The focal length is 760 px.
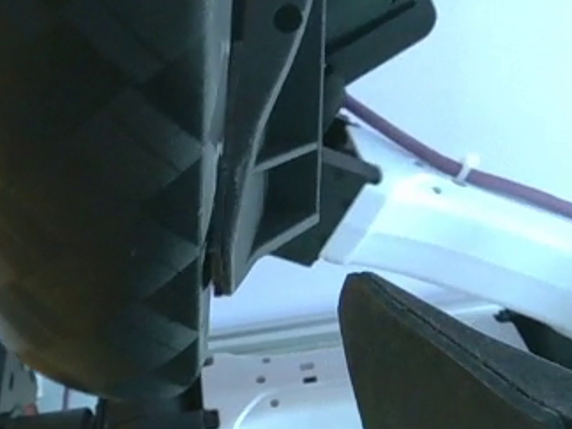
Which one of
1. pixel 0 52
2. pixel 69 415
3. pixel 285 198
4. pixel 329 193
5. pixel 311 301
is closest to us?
pixel 0 52

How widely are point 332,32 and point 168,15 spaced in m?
0.19

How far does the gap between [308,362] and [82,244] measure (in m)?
0.35

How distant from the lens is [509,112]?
2.492ft

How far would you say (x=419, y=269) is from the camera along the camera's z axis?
15.98 inches

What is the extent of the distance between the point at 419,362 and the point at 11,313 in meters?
0.11

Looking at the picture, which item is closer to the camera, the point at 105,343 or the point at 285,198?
the point at 105,343

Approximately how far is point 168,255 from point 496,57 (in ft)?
1.99

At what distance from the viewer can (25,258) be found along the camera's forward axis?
17.0 cm

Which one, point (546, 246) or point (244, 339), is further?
point (244, 339)

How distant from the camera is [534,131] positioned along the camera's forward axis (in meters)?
0.78

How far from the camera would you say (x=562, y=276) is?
41.8 centimetres

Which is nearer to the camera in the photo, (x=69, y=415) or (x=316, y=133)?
(x=316, y=133)

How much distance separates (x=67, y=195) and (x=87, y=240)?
0.01 m

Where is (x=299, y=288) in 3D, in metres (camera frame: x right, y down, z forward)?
(0.010, 0.081, 0.859)

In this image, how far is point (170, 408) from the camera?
471 mm

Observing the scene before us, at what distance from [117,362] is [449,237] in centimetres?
24.4

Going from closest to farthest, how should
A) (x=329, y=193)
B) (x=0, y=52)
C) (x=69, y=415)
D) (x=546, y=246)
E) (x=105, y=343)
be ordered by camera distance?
(x=0, y=52), (x=105, y=343), (x=329, y=193), (x=546, y=246), (x=69, y=415)

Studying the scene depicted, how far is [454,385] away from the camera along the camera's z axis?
0.347 ft

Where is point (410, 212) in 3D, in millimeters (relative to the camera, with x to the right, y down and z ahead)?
(56, -1, 382)

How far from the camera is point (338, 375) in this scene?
1.601 ft

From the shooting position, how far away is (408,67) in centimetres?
70.8

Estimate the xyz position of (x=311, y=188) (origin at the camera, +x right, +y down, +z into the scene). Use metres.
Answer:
(0.007, -0.008, 0.249)
